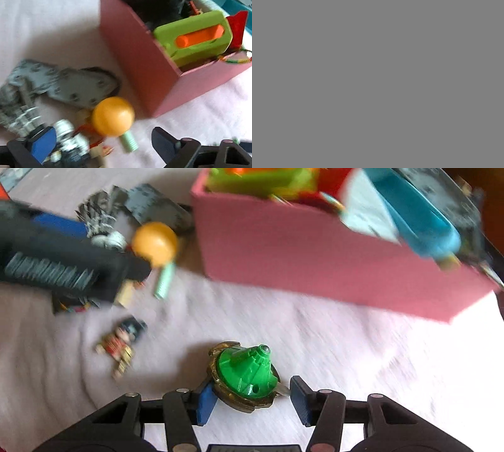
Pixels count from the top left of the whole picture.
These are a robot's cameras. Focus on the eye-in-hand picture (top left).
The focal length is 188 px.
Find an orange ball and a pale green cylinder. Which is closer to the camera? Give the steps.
Orange ball: pixel (112, 119), depth ≈ 16.9 cm
Pale green cylinder: pixel (128, 142), depth ≈ 19.4 cm
Compare the depths: 16.9 < 19.4
Closer: orange ball
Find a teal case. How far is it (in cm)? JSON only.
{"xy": [251, 18], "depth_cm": 16.3}
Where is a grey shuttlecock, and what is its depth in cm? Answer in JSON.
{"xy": [12, 108], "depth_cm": 17.9}
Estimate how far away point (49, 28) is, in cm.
28.4
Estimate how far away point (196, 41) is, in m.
0.144
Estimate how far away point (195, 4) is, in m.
0.189
